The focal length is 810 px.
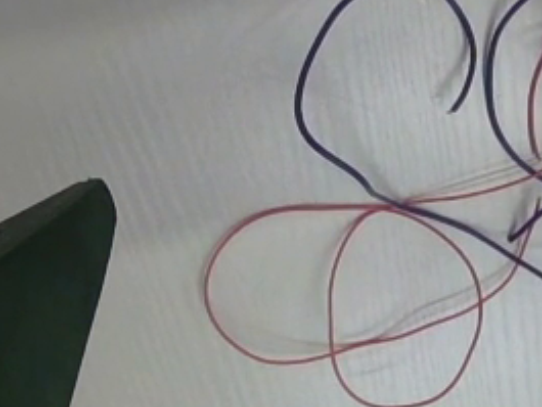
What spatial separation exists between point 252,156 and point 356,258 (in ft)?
0.167

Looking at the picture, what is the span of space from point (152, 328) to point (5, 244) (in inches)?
6.33

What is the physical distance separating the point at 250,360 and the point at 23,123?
10.9 centimetres

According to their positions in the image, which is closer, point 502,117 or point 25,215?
point 25,215

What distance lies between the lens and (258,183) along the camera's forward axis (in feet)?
0.827

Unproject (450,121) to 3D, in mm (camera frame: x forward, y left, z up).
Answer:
(248, -55, 25)

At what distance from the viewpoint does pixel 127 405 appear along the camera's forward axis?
284 mm

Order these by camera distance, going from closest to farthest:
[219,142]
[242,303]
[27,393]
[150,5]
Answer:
[27,393]
[150,5]
[219,142]
[242,303]

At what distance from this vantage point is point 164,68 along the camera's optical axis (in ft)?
0.766

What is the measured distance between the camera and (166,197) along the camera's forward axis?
0.825 feet

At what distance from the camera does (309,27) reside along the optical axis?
232mm

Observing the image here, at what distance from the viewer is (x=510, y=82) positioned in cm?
24.4

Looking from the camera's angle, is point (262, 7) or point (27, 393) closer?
point (27, 393)

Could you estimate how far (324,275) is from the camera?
0.268 meters

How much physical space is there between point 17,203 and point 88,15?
0.204ft

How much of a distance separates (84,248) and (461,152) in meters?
0.148

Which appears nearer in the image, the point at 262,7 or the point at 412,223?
the point at 262,7

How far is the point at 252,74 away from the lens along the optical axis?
0.236 m

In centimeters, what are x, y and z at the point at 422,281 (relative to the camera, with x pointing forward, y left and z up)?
(27.3, -5.0, -2.6)

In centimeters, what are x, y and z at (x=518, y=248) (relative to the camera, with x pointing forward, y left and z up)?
(27.1, -8.3, -1.6)

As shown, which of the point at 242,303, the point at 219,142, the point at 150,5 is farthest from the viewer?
the point at 242,303

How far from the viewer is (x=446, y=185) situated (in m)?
0.258

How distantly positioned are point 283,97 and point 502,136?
2.84 inches
